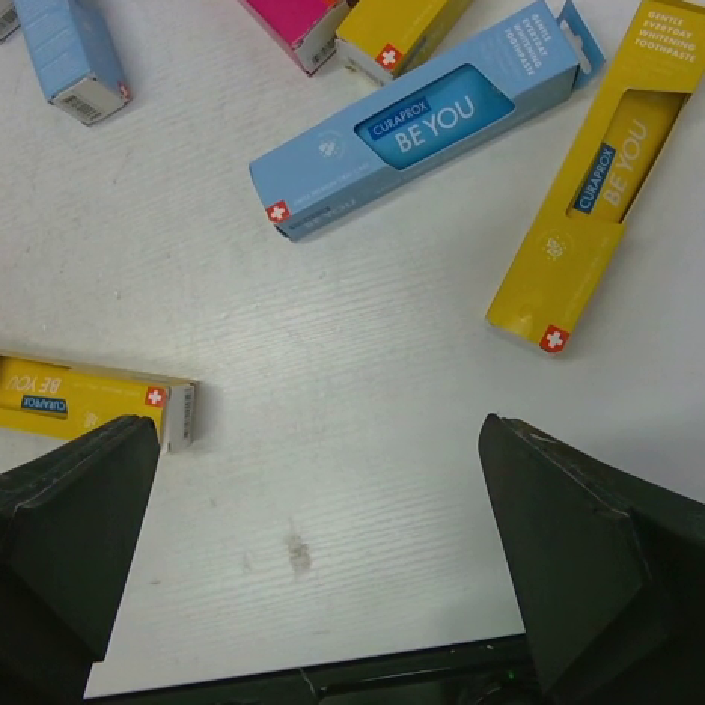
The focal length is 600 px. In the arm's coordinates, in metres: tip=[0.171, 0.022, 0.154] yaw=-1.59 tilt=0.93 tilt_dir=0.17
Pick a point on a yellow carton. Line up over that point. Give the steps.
Yellow carton: at (672, 41)
Going straight down, the gripper lands at: (386, 389)
Offset right in the picture ≈ 0.124 m
Offset up in the picture ≈ 0.149 m
Picture right, in the arm's axes = (cos(yaw), sin(yaw)) = (cos(-1.59), sin(-1.59)) = (-0.019, -1.000)
Picture up, in the arm's axes = (-sin(yaw), cos(yaw)) = (1.000, -0.019)
Move = offset right × picture right + offset up × picture up = 0.124 × (-0.019, -1.000) + 0.149 × (1.000, -0.019) = (0.147, -0.127) m
New position = tip + move = (0.171, 0.022) + (0.147, -0.127) = (0.318, -0.105) m
Length of the move = √(0.147² + (-0.127)²) = 0.194 m
Lined up already (within 0.02 m)? 0.194 ≥ 0.02, so no
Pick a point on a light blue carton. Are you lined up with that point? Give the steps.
Light blue carton: at (521, 65)
Going straight down, the gripper lands at: (386, 389)
Offset right in the picture ≈ 0.064 m
Offset up in the picture ≈ 0.147 m
Picture right, in the arm's axes = (cos(yaw), sin(yaw)) = (cos(-1.59), sin(-1.59)) = (-0.019, -1.000)
Picture up, in the arm's axes = (-sin(yaw), cos(yaw)) = (1.000, -0.019)
Move = offset right × picture right + offset up × picture up = 0.064 × (-0.019, -1.000) + 0.147 × (1.000, -0.019) = (0.146, -0.067) m
New position = tip + move = (0.171, 0.022) + (0.146, -0.067) = (0.317, -0.045) m
Length of the move = √(0.146² + (-0.067)²) = 0.161 m
Lined up (within 0.02 m)? 0.161 ≥ 0.02, so no
